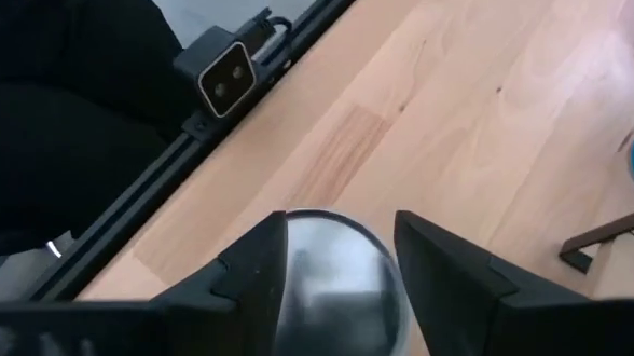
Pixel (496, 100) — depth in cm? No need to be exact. 26
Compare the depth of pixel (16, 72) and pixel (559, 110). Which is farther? pixel (16, 72)
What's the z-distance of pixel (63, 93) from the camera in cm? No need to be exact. 44
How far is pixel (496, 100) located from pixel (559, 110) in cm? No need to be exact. 4
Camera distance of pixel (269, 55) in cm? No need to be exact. 28
